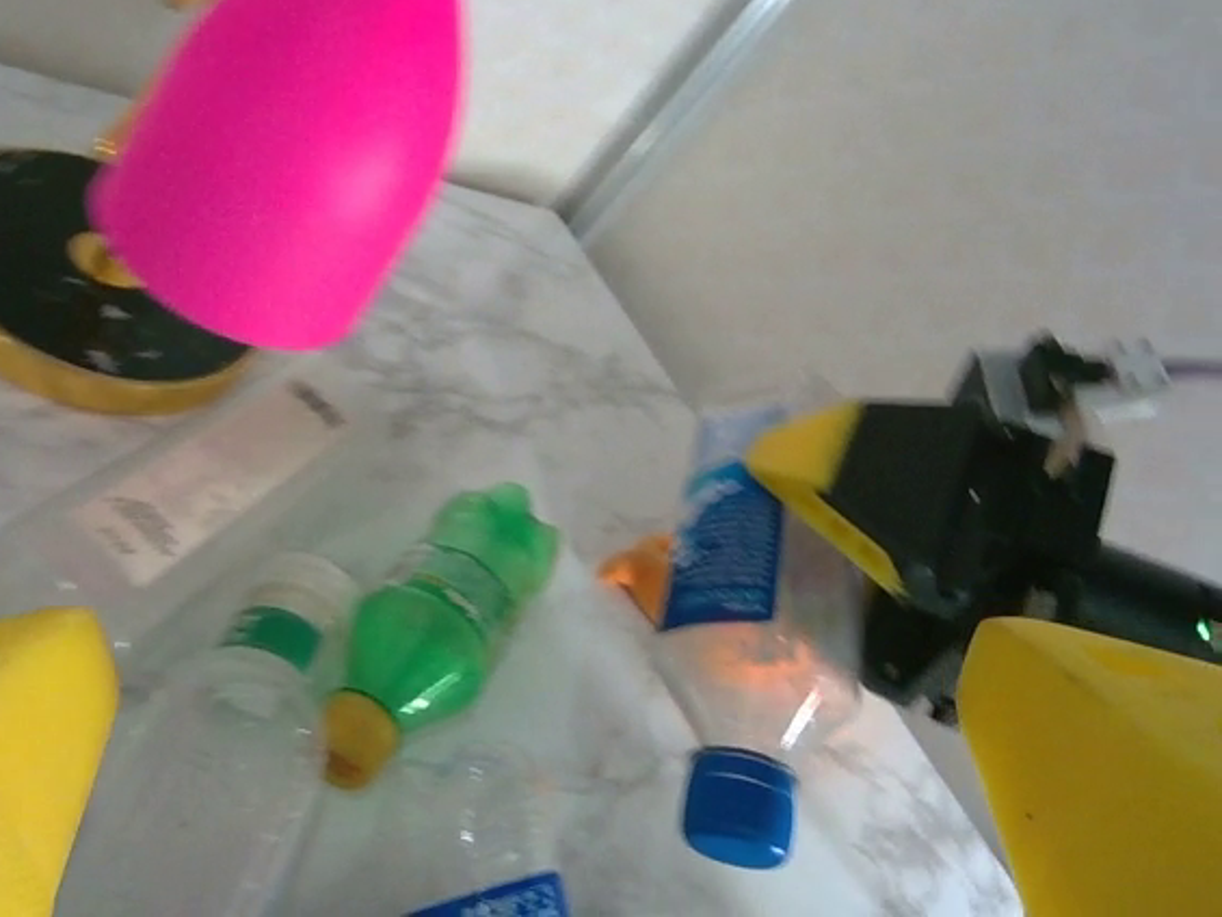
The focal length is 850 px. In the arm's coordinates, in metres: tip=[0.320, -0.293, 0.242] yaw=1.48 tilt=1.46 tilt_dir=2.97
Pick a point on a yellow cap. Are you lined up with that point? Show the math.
Yellow cap: pixel (364, 734)
Going straight down, the gripper lands: below the image
Gap right in the image ≈ 0.061 m
Gap up in the image ≈ 0.101 m
Image right, in the arm's axes = (cos(yaw), sin(yaw)) = (cos(1.48), sin(1.48)) = (0.091, 0.996)
Image up, in the arm's axes = (-sin(yaw), cos(yaw)) = (-0.996, 0.091)
Move = gap right × image right + gap up × image up = 0.061 × (0.091, 0.996) + 0.101 × (-0.996, 0.091) = (-0.095, 0.070) m
New position = tip + move = (0.320, -0.293) + (-0.095, 0.070) = (0.225, -0.223) m
Distance to move = √((-0.095)² + 0.070²) = 0.118 m
Lined up (within 0.02 m)? 0.118 ≥ 0.02, so no
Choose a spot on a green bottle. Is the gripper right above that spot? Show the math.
Green bottle: pixel (427, 636)
Going straight down, the gripper lands: below the image
Gap right in the image ≈ 0.074 m
Gap up in the image ≈ 0.140 m
Image right, in the arm's axes = (cos(yaw), sin(yaw)) = (cos(1.48), sin(1.48)) = (0.091, 0.996)
Image up, in the arm's axes = (-sin(yaw), cos(yaw)) = (-0.996, 0.091)
Move = gap right × image right + gap up × image up = 0.074 × (0.091, 0.996) + 0.140 × (-0.996, 0.091) = (-0.133, 0.086) m
New position = tip + move = (0.320, -0.293) + (-0.133, 0.086) = (0.187, -0.207) m
Distance to move = √((-0.133)² + 0.086²) = 0.158 m
Lined up (within 0.02 m)? 0.158 ≥ 0.02, so no
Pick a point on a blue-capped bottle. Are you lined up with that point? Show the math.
Blue-capped bottle: pixel (753, 604)
Going straight down, the gripper lands: below the image
Gap right in the image ≈ 0.120 m
Gap up in the image ≈ 0.102 m
Image right, in the arm's axes = (cos(yaw), sin(yaw)) = (cos(1.48), sin(1.48)) = (0.091, 0.996)
Image up, in the arm's axes = (-sin(yaw), cos(yaw)) = (-0.996, 0.091)
Move = gap right × image right + gap up × image up = 0.120 × (0.091, 0.996) + 0.102 × (-0.996, 0.091) = (-0.091, 0.129) m
New position = tip + move = (0.320, -0.293) + (-0.091, 0.129) = (0.229, -0.164) m
Distance to move = √((-0.091)² + 0.129²) = 0.158 m
Lined up (within 0.02 m)? 0.158 ≥ 0.02, so no
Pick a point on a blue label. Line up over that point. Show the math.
Blue label: pixel (725, 559)
Going straight down, the gripper lands: below the image
Gap right in the image ≈ 0.115 m
Gap up in the image ≈ 0.119 m
Image right, in the arm's axes = (cos(yaw), sin(yaw)) = (cos(1.48), sin(1.48)) = (0.091, 0.996)
Image up, in the arm's axes = (-sin(yaw), cos(yaw)) = (-0.996, 0.091)
Move = gap right × image right + gap up × image up = 0.115 × (0.091, 0.996) + 0.119 × (-0.996, 0.091) = (-0.108, 0.125) m
New position = tip + move = (0.320, -0.293) + (-0.108, 0.125) = (0.212, -0.168) m
Distance to move = √((-0.108)² + 0.125²) = 0.165 m
Already lined up (within 0.02 m)? 0.165 ≥ 0.02, so no
